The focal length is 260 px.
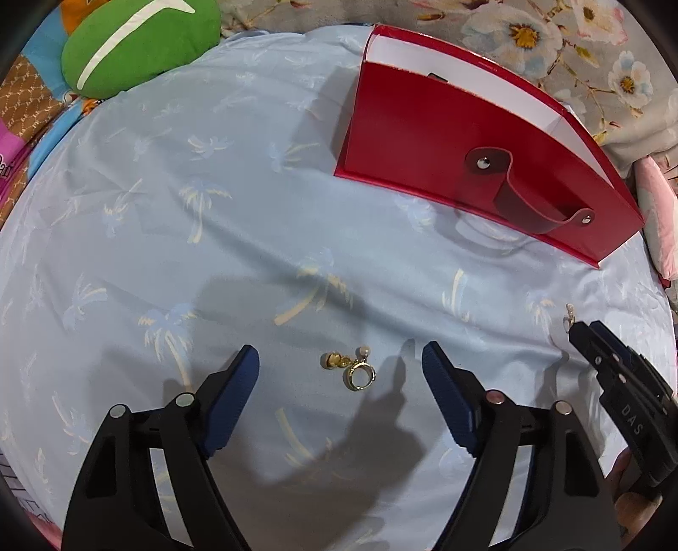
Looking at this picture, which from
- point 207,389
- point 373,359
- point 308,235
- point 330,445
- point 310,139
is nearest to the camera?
point 207,389

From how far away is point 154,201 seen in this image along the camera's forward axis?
0.157m

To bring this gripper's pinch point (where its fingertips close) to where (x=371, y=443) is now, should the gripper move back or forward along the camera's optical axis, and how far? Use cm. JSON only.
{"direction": "back", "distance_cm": 2.1}

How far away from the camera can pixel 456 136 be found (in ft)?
0.453

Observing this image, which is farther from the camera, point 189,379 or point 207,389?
point 189,379

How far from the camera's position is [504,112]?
4.37 inches

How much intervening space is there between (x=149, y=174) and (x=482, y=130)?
25.7cm

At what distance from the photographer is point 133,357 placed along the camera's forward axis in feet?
0.358

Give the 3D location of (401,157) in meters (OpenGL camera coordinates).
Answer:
(0.044, 0.082, -0.166)

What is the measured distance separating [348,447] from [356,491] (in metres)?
0.026

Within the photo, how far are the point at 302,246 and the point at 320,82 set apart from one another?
0.261 m

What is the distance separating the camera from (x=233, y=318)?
0.130m

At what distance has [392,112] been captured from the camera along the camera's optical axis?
0.135 meters

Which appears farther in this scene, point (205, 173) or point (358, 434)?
point (205, 173)

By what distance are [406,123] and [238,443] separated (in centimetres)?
20.3

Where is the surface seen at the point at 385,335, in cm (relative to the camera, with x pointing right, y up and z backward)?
(2.5, -3.2, -13.5)

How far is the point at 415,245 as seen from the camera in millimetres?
165

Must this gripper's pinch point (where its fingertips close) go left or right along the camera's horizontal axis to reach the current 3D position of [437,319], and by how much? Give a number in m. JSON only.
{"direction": "right", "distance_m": 0.057}

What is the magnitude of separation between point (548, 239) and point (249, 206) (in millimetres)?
266

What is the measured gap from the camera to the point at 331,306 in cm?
13.9

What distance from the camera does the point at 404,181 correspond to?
18.5cm

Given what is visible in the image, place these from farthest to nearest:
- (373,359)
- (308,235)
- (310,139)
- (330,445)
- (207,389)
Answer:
1. (310,139)
2. (308,235)
3. (373,359)
4. (330,445)
5. (207,389)

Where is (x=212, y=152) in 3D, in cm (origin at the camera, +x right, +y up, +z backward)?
(-10.8, 10.5, -18.7)

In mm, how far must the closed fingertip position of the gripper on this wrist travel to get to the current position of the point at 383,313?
30

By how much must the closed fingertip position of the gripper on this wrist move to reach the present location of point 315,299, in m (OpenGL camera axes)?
(-0.012, 0.022, -0.009)

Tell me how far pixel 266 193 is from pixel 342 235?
6.2 centimetres

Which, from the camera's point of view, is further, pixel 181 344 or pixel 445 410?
pixel 181 344
